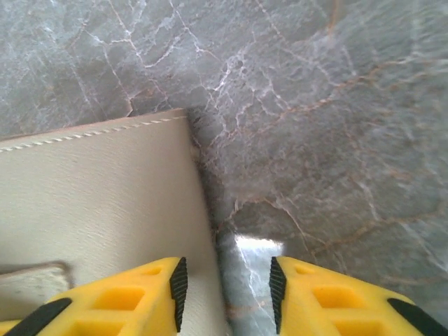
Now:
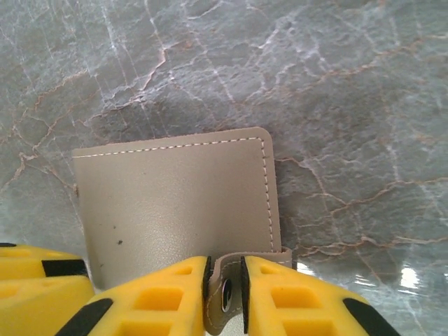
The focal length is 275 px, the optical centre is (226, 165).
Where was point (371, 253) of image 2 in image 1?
hidden
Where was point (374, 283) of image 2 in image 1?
hidden
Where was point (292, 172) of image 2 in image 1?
[267, 213]
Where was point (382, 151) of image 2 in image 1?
[355, 189]
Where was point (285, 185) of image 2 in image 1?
[262, 225]
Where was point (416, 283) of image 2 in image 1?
hidden
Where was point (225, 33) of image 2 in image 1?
[180, 79]
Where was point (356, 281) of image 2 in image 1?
hidden
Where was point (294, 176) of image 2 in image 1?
[269, 217]
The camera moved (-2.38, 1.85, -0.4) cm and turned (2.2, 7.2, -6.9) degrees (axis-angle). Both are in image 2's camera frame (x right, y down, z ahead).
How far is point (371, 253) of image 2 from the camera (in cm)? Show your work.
In image 1: hidden, so can't triangulate
Estimated depth ≈ 9.4 cm
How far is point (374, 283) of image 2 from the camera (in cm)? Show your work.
In image 1: hidden, so can't triangulate
Estimated depth ≈ 9.6 cm
